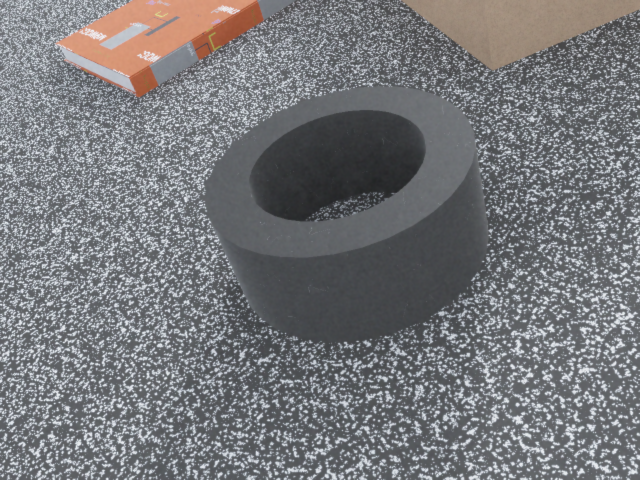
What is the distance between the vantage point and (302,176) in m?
0.350

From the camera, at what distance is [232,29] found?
1.780ft

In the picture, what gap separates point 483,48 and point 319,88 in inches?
4.01

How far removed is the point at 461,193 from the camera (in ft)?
0.910

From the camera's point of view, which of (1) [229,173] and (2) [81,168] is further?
(2) [81,168]

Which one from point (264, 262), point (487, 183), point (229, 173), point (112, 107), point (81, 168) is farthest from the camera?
point (112, 107)

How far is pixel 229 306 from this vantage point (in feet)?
1.081

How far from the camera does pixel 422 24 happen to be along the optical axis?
19.10 inches

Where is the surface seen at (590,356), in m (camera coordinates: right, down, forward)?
(0.096, 0.041, 0.261)

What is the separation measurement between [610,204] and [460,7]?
16.9cm

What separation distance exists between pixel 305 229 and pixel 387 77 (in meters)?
0.197

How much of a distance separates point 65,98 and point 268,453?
37.4 cm

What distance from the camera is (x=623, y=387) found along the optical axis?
249 mm

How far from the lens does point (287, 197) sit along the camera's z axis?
0.348 metres

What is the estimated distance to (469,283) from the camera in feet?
0.992

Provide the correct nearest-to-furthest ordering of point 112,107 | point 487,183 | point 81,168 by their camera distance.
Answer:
point 487,183
point 81,168
point 112,107

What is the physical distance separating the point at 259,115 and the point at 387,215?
20.1cm

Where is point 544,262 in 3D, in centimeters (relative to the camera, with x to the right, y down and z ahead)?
(9.2, 0.9, 30.0)

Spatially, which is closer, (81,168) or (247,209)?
(247,209)

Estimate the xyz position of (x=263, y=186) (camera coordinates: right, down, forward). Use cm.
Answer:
(-2.5, -2.4, 32.9)

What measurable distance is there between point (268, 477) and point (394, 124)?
16.0 centimetres

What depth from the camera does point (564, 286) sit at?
0.945 ft

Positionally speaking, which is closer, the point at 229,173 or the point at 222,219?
the point at 222,219
